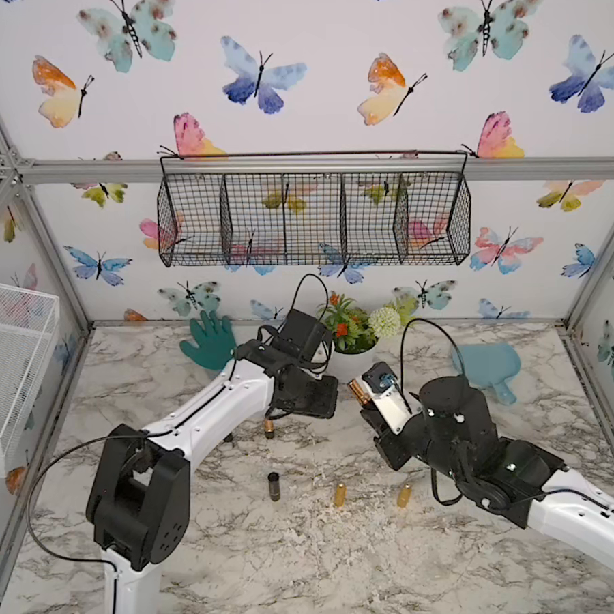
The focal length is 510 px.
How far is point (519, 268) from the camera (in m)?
1.165
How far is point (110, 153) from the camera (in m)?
0.955
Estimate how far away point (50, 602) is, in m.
0.835
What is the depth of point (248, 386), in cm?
62.3
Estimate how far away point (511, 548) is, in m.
0.891
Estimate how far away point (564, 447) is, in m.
1.018
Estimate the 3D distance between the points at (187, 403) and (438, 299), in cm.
81.9
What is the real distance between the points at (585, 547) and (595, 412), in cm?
69.7
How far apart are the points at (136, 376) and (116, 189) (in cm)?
39.0
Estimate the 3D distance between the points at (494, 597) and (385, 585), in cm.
17.8
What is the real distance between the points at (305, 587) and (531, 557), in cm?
38.9
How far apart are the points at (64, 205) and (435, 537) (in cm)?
95.6
